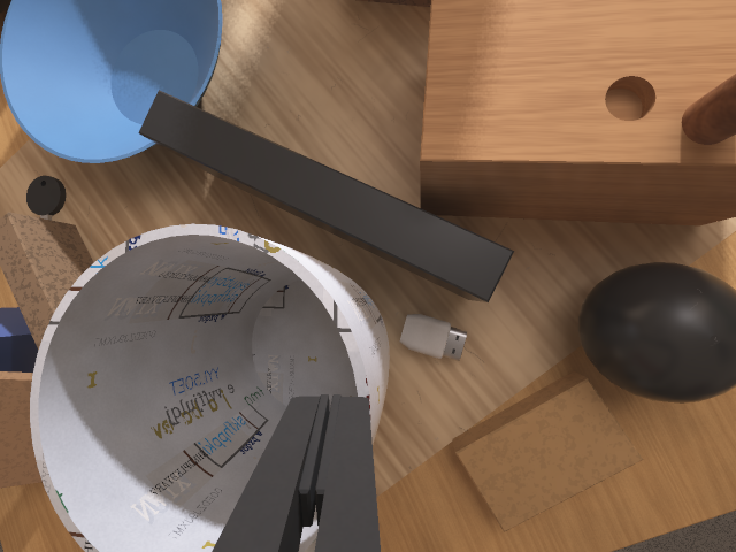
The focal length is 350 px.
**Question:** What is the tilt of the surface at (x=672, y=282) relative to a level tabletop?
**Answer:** 48°

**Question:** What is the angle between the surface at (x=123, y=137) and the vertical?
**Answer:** 49°

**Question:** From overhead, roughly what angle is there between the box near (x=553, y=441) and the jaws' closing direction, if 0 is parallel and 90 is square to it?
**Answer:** 32°

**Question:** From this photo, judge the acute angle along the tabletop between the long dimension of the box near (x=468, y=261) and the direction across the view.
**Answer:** 27°

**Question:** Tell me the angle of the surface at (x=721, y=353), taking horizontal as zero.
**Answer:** 10°

